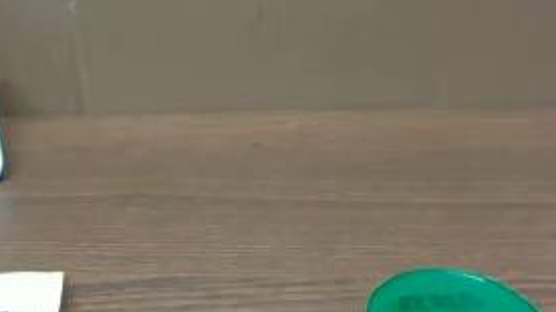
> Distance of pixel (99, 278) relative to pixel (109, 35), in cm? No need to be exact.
28 centimetres
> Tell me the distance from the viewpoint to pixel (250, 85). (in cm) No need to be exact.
63 centimetres
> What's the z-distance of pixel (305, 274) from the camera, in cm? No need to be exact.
42 centimetres
